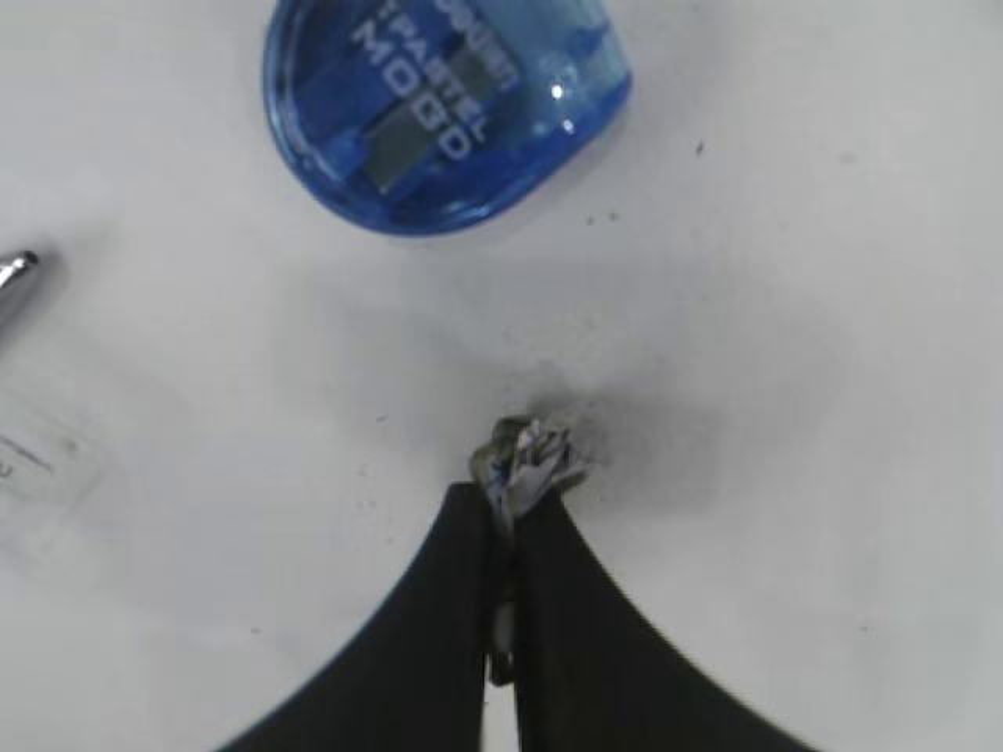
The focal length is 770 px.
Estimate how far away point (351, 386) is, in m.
0.12
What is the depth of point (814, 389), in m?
0.12
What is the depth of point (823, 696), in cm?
14.3
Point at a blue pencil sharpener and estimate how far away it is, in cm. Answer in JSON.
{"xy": [447, 112], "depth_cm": 8.7}
